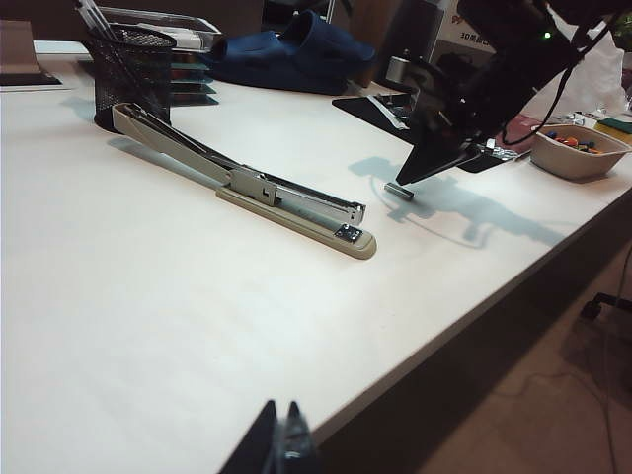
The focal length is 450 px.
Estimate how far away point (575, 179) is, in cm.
69.7
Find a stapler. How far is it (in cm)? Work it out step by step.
Pixel: (326, 217)
Edge pixels: (113, 122), (374, 238)
Size in the image = sqrt((374 - 113)^2 + (238 - 122)^2) = 286 px
Real size: about 29.0 cm
Distance from the camera = focal length * real size / size in the image = 450 * 29.0 / 286 = 45.6 cm
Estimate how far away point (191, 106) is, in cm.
62.1
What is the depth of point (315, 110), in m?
0.72
